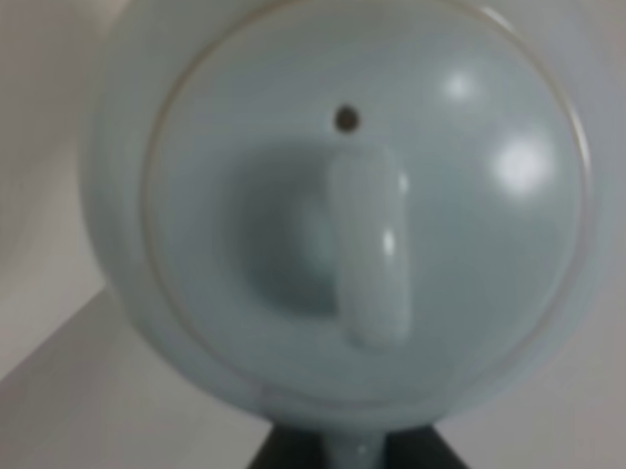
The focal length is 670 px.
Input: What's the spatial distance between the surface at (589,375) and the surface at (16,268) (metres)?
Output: 0.293 m.
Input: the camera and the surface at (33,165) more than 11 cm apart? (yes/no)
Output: Yes.
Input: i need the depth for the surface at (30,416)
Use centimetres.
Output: 31.8 cm.
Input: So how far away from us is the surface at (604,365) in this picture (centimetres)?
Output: 36.8 cm.
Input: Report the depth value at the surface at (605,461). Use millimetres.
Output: 379 mm.
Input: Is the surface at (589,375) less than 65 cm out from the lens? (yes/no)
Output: Yes.
